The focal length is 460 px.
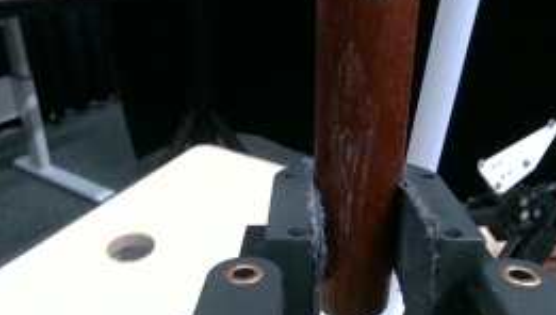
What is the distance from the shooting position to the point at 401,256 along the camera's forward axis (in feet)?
0.303

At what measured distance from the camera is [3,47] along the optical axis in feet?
6.382

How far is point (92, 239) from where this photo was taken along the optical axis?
0.525m

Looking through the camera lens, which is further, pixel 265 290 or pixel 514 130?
pixel 514 130

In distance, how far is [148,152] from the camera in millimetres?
1783

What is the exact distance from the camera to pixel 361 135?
87 millimetres

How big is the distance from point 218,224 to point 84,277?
15.7cm

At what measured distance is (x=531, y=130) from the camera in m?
1.268

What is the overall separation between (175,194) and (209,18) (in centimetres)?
112.7

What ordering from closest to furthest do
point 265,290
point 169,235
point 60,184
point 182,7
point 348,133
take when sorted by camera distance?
point 265,290, point 348,133, point 169,235, point 182,7, point 60,184

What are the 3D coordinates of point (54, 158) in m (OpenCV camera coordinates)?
(-0.933, 0.007, 2.012)

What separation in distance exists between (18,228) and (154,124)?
1.864 ft

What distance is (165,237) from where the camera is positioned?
536 millimetres

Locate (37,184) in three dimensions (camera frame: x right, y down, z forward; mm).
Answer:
(-917, 104, 1836)

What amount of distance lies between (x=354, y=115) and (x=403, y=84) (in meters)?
0.011

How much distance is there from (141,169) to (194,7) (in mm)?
744

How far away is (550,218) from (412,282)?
402mm

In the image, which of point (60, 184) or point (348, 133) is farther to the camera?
point (60, 184)

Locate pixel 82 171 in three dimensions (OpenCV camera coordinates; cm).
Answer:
(-78.8, 5.8, 193.2)

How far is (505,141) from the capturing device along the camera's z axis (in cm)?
131.3

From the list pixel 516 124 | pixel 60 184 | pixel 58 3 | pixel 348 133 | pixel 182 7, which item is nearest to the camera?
pixel 348 133

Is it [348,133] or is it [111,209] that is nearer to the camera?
[348,133]

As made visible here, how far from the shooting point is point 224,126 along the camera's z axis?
1774 millimetres
